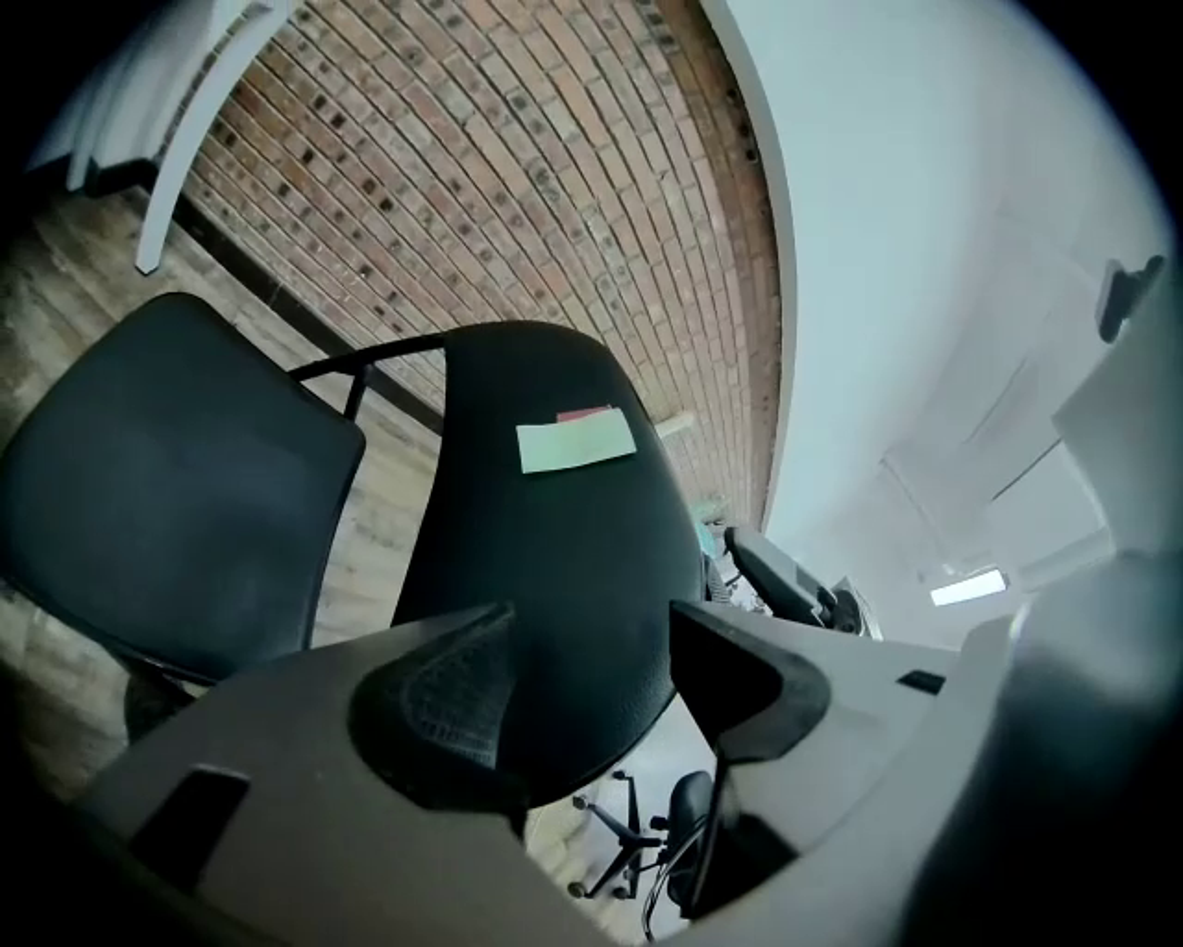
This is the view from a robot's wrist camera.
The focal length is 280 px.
Q: How long does the sticky note at <601, 435> measure from end to end? Tell me briefly.
A: Roughly 2.9 in.
Q: Can you tell how far the sticky note at <601, 435> is from the camera? Tell me briefly.
A: Looks like 7.3 in.
